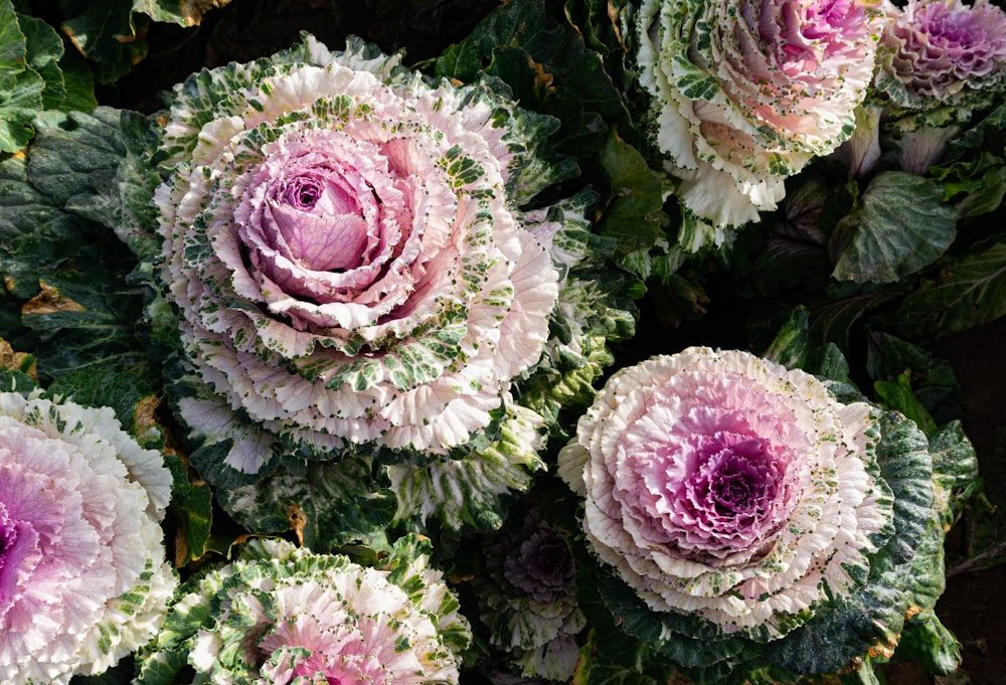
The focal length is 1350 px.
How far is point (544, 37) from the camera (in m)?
0.76
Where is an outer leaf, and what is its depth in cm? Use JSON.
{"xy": [316, 503], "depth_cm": 70.5}
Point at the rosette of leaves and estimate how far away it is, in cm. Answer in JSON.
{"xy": [372, 278], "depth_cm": 58.7}
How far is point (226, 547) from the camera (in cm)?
73.6
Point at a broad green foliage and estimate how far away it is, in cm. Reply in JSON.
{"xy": [893, 229], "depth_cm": 87.5}
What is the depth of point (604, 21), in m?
0.78
